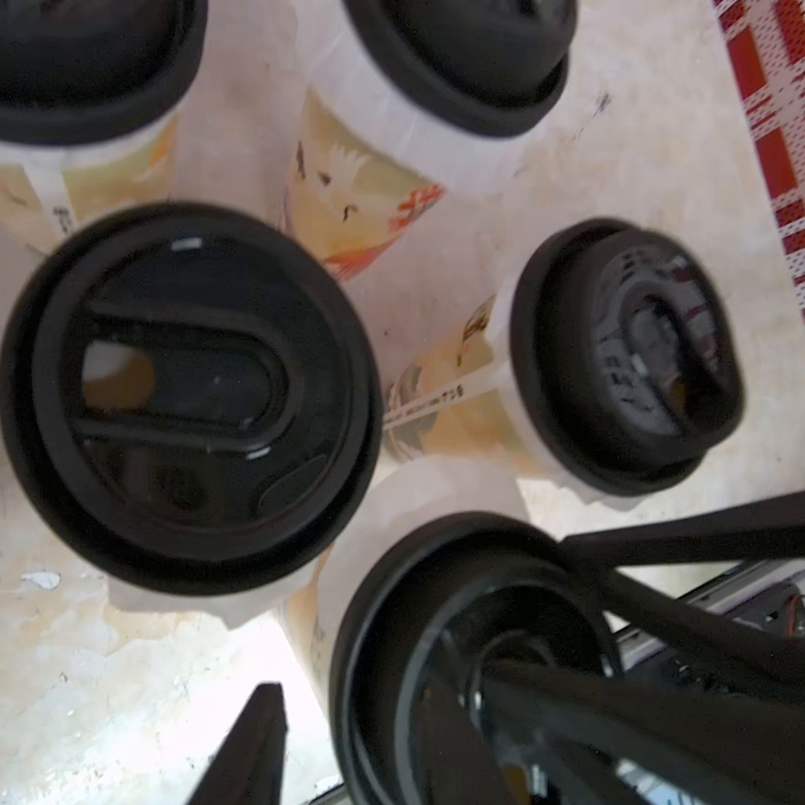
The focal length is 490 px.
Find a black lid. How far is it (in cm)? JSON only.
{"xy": [188, 383], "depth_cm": 10.8}
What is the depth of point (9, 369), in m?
0.103
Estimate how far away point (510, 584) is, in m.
0.122
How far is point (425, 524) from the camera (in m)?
0.133
